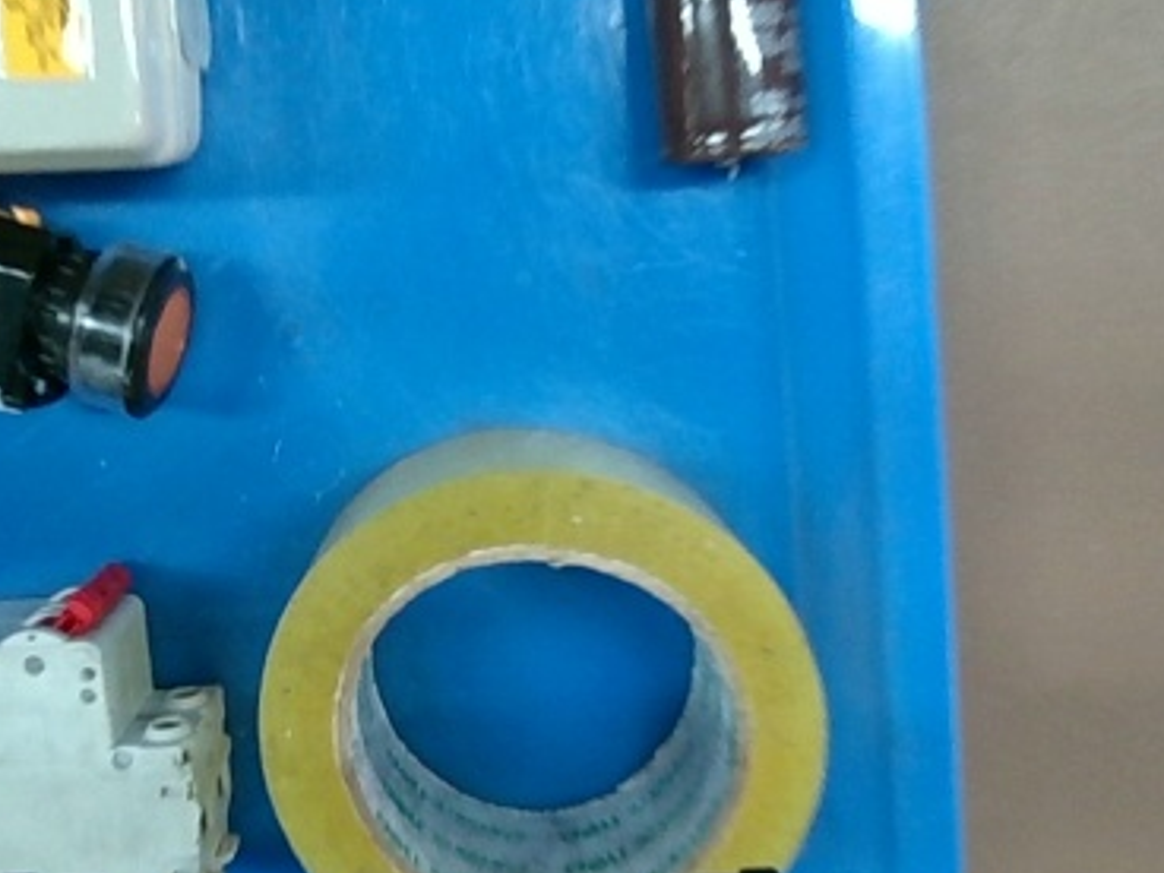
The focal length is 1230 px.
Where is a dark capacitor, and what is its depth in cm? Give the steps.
Location: (725, 42)
Edges: (653, 58), (797, 40)
Span in the image = √((797 − 653)² + (58 − 40)²) = 145 px
Physical span ≈ 2.8 cm
Depth = focal length × physical span ÷ span in the image = 1230 × 2.8 ÷ 145 = 23.8 cm
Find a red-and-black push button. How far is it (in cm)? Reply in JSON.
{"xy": [11, 311], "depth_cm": 23.9}
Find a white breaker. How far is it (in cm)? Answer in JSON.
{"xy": [30, 767], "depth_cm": 25.4}
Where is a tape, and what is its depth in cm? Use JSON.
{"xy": [545, 713], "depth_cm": 29.3}
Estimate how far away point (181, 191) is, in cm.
26.5
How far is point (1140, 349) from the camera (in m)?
0.27
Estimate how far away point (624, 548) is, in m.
0.23
